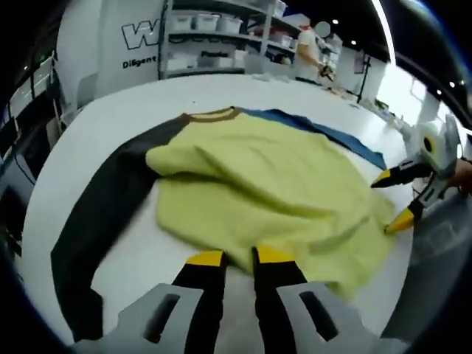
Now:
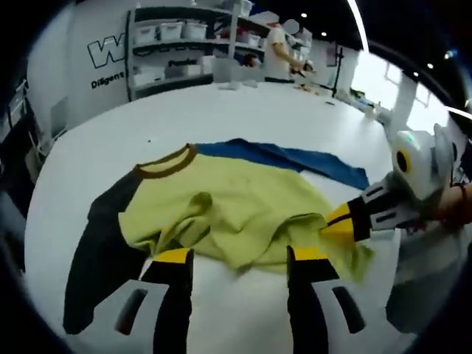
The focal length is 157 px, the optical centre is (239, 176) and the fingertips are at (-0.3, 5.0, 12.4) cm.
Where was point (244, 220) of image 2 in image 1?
[278, 165]
